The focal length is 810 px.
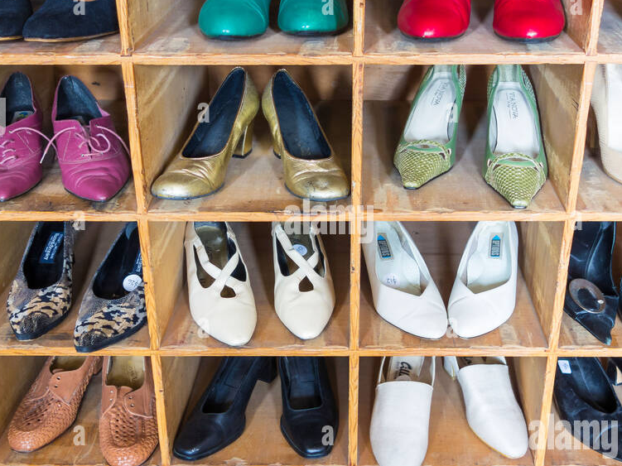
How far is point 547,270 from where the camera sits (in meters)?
2.02

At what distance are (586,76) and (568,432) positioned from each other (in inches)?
39.8

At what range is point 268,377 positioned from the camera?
244 cm

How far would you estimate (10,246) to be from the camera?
7.49 ft

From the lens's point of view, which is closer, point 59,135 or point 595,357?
point 59,135

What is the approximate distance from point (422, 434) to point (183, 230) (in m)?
0.86

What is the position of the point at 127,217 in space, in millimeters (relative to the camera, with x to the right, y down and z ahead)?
(-414, -35, 1838)

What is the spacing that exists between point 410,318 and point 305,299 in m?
0.27

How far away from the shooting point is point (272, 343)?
2008 mm

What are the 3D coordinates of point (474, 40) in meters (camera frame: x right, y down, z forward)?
(0.35, -0.42, 1.75)

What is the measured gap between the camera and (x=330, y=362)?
2567mm

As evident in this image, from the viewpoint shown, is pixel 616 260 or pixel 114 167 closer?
pixel 114 167

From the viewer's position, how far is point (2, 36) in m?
1.76

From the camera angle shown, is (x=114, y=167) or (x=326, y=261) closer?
(x=114, y=167)

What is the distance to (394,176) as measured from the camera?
1980 millimetres

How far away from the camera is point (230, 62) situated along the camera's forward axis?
1661 millimetres

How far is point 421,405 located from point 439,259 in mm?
519

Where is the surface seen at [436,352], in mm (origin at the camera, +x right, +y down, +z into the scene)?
(309, 293, 1963)

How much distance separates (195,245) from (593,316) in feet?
3.53

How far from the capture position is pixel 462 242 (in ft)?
8.20

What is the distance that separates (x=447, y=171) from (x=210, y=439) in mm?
934
